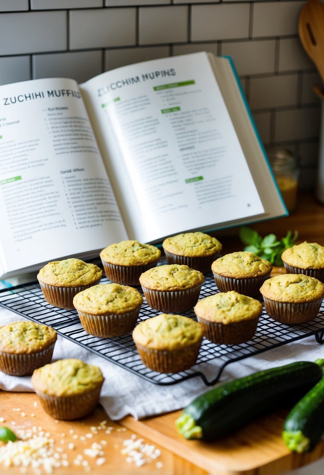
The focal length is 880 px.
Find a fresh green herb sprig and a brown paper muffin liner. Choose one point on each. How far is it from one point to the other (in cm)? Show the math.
Fresh green herb sprig: at (266, 244), depth ≈ 119.7 cm
Brown paper muffin liner: at (69, 404), depth ≈ 86.2 cm
Gap across the image ≈ 28.0 cm
Depth gap = 119.7 - 86.2 = 33.5 cm
Total distance = √(gap across the image² + depth gap²) = √(28.0² + 33.5²) = 43.7 cm
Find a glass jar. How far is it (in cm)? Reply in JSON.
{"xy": [285, 174], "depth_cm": 138.9}
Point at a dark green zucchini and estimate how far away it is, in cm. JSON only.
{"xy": [246, 399], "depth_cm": 84.9}
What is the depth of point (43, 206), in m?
1.12
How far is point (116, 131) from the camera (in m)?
1.21
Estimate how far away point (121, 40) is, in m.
1.30
